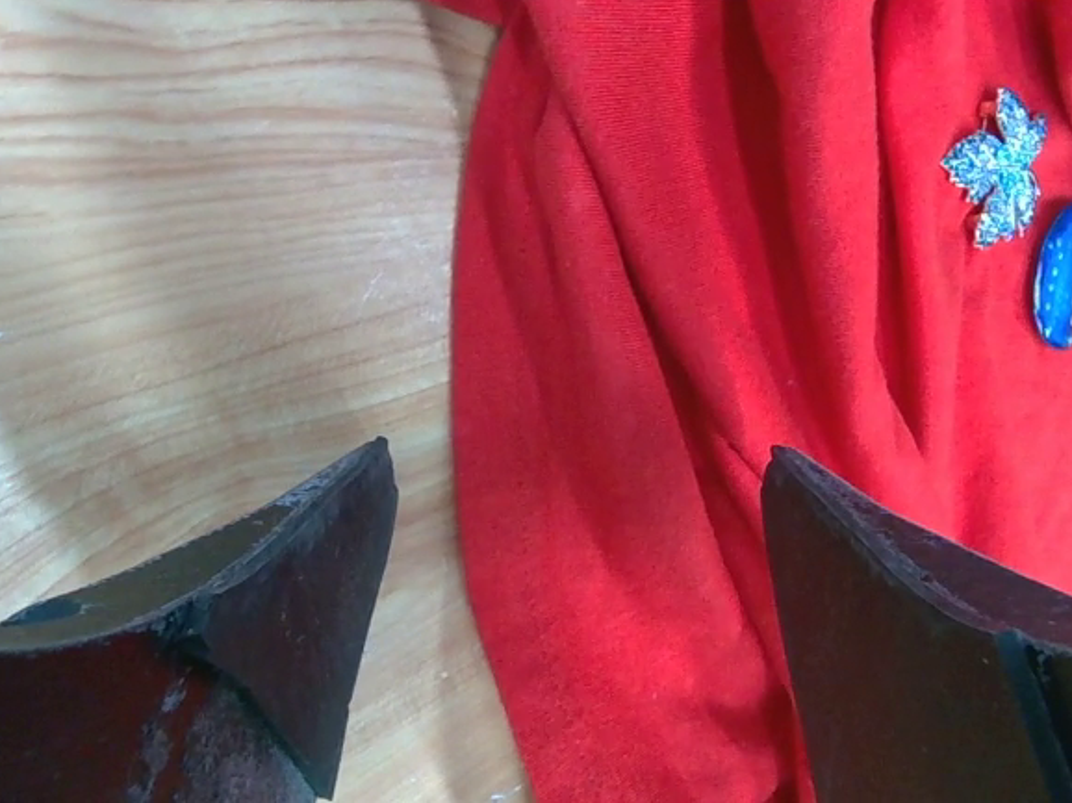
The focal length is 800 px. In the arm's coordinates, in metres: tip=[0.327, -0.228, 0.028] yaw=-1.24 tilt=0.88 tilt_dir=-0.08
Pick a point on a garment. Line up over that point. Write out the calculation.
Garment: pixel (729, 292)
Where the gripper would land: (548, 445)
Gap right in the picture ≈ 0.030 m
Gap up in the picture ≈ 0.032 m
Picture right, in the arm's axes = (cos(yaw), sin(yaw)) = (cos(-1.24), sin(-1.24)) = (0.325, -0.946)
Picture up, in the arm's axes = (-sin(yaw), cos(yaw)) = (0.946, 0.325)
Move = gap right × picture right + gap up × picture up = 0.030 × (0.325, -0.946) + 0.032 × (0.946, 0.325) = (0.040, -0.018) m
New position = tip + move = (0.327, -0.228) + (0.040, -0.018) = (0.367, -0.246) m
Length of the move = √(0.040² + (-0.018)²) = 0.044 m
Already lined up (within 0.02 m)? 0.044 ≥ 0.02, so no
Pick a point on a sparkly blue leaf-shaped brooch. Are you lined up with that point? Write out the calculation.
Sparkly blue leaf-shaped brooch: pixel (987, 162)
Where the gripper would land: (548, 445)
Gap right in the picture ≈ 0.125 m
Gap up in the picture ≈ 0.066 m
Picture right, in the arm's axes = (cos(yaw), sin(yaw)) = (cos(-1.24), sin(-1.24)) = (0.325, -0.946)
Picture up, in the arm's axes = (-sin(yaw), cos(yaw)) = (0.946, 0.325)
Move = gap right × picture right + gap up × picture up = 0.125 × (0.325, -0.946) + 0.066 × (0.946, 0.325) = (0.103, -0.097) m
New position = tip + move = (0.327, -0.228) + (0.103, -0.097) = (0.430, -0.325) m
Length of the move = √(0.103² + (-0.097)²) = 0.141 m
Lined up (within 0.02 m)? 0.141 ≥ 0.02, so no
